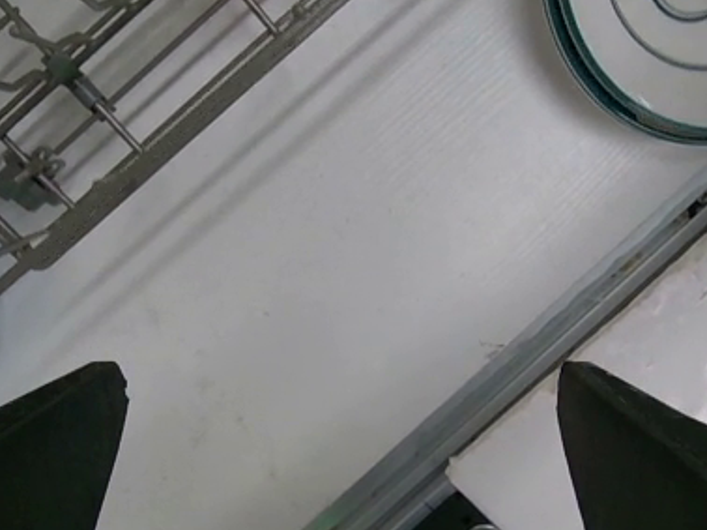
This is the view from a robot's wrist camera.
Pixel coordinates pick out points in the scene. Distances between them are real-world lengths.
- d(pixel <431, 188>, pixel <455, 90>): 5.6 cm.
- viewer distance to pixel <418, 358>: 44.2 cm.
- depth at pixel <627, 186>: 43.9 cm.
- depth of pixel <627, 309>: 45.2 cm.
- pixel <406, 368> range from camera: 44.2 cm.
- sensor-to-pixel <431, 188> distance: 42.3 cm.
